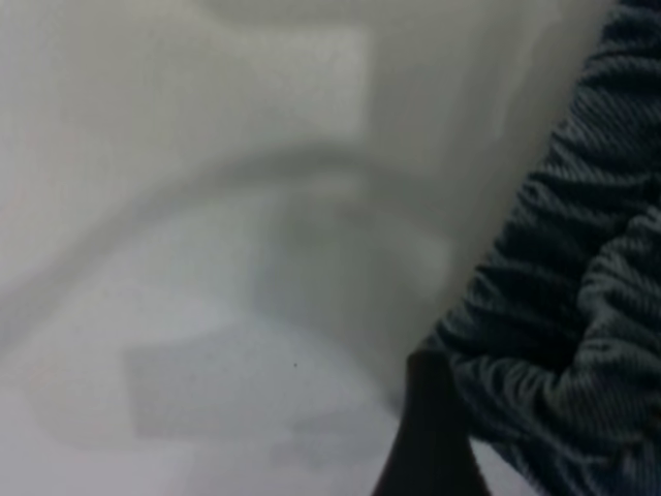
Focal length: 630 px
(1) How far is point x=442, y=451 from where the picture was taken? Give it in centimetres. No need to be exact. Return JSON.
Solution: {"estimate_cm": 9}
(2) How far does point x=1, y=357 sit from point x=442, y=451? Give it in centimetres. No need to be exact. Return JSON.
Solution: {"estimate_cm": 9}
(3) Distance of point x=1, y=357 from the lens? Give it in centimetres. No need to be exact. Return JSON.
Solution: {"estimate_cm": 13}
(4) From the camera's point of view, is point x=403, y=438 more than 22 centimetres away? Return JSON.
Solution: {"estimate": false}
